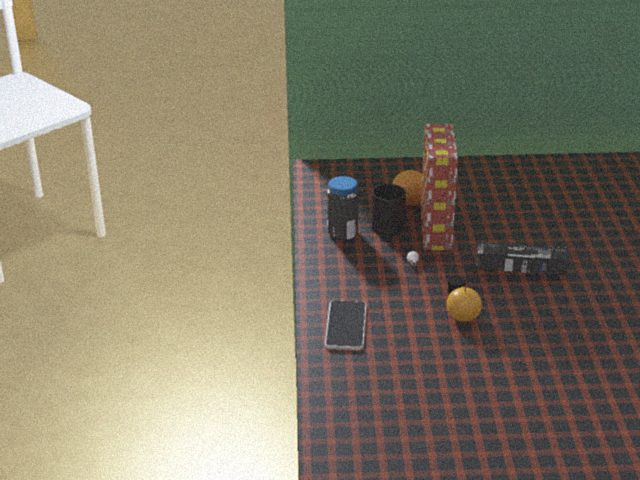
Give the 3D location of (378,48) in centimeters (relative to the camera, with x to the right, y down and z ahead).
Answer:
(13.7, -44.9, 255.0)

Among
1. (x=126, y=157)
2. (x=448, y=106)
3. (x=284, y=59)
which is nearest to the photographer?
(x=448, y=106)

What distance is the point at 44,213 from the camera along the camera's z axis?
3.719 meters

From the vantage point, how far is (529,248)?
2.208m

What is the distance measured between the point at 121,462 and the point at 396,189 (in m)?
0.985

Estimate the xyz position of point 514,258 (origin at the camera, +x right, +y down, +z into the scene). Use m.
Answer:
(0.391, 0.037, 2.189)

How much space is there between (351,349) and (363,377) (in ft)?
0.265

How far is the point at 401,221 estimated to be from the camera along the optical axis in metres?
2.321

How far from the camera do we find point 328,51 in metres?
2.551

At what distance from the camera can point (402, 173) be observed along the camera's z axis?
2.415 meters

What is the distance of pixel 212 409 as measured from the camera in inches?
111.90

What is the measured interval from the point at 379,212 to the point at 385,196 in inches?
2.55

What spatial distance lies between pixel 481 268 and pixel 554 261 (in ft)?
0.479

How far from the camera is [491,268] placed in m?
2.210

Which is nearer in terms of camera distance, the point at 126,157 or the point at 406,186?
the point at 406,186

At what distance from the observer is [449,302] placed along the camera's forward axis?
2045 mm

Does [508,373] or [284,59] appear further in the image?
[284,59]

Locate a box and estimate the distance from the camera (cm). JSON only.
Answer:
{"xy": [522, 258], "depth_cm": 218.6}

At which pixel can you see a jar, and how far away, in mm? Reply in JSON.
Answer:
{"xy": [342, 208], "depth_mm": 2270}
